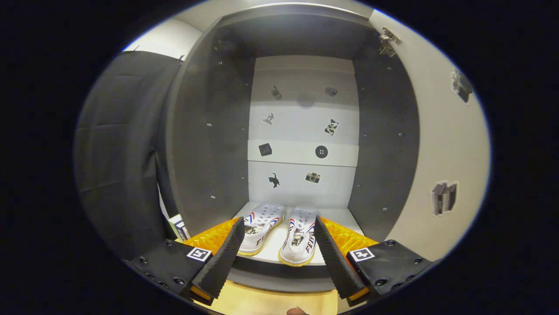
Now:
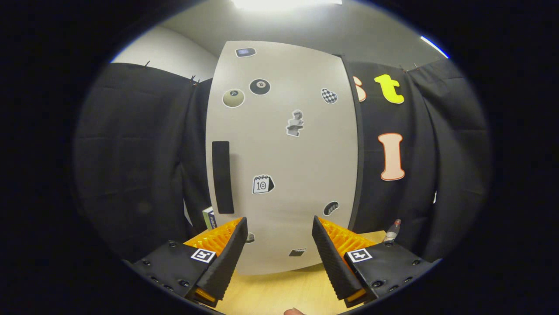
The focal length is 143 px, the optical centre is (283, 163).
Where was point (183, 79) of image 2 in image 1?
[170, 59]
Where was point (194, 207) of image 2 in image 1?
[168, 204]
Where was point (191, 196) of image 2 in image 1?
[165, 191]
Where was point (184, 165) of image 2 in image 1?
[159, 156]
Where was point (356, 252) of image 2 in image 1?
on the gripper
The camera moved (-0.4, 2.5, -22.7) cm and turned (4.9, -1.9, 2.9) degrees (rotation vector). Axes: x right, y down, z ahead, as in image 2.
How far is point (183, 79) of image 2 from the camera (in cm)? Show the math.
In image 1: (170, 59)
Lens distortion: too large to triangulate
Depth ~ 77.5 cm
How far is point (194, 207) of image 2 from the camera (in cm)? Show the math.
In image 1: (168, 204)
Lens distortion: too large to triangulate
Depth ~ 87.2 cm
